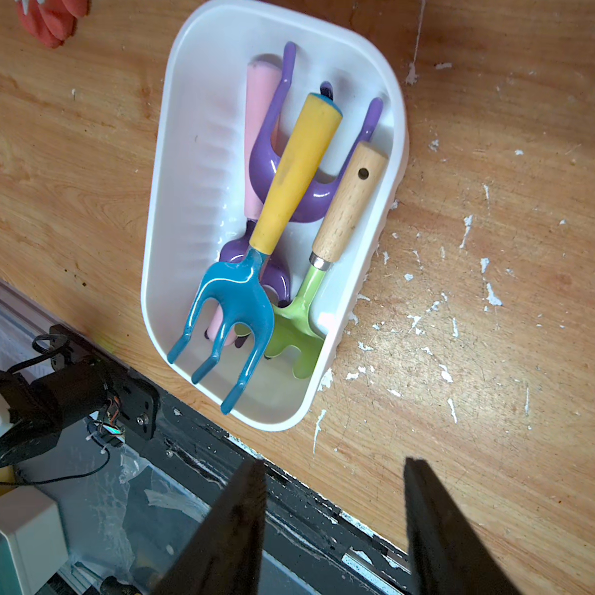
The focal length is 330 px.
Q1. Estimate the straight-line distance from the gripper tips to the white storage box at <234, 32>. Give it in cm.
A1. It's 24.2 cm.

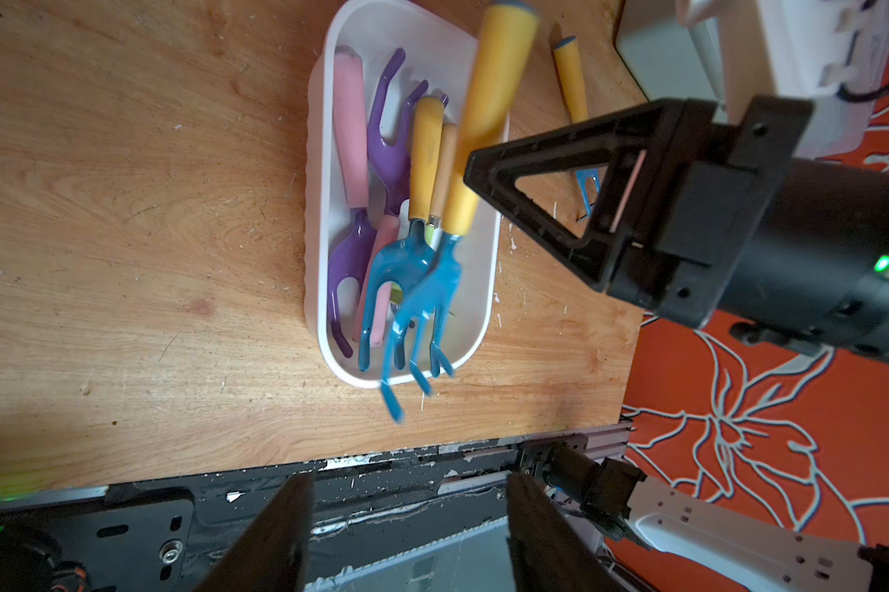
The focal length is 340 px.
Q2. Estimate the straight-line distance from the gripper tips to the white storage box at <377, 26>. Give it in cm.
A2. It's 26.0 cm.

